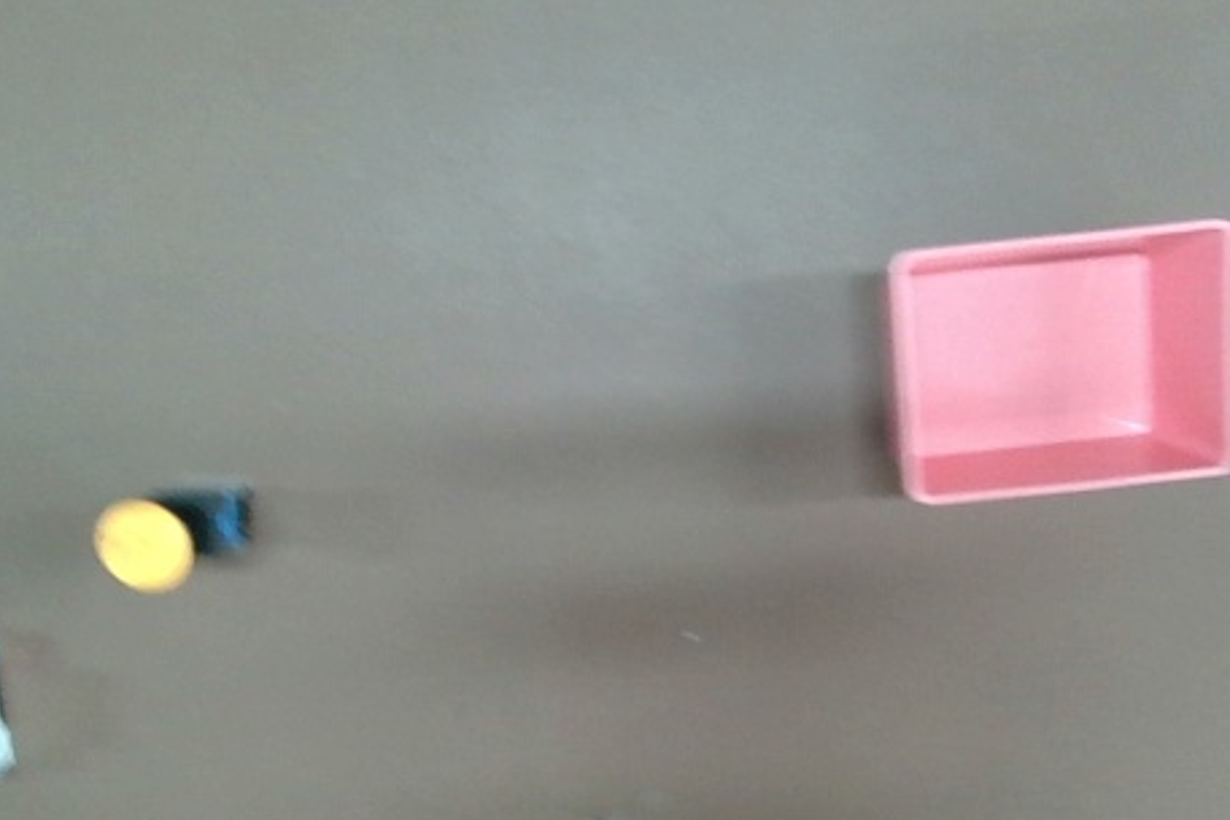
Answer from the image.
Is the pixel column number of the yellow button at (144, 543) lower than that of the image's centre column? yes
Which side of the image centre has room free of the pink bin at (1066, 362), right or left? left
